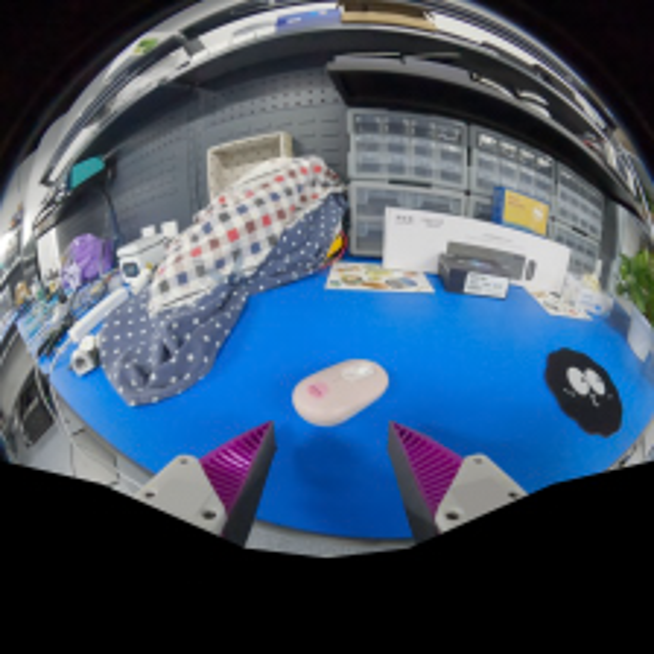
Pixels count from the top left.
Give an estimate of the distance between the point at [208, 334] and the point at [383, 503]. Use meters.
0.272 meters
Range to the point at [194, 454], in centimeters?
19.5 centimeters
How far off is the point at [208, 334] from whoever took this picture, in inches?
11.8 inches
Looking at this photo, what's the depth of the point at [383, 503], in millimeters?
159 millimeters
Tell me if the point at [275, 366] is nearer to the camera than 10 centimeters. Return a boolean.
false
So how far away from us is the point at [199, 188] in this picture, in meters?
0.736 meters
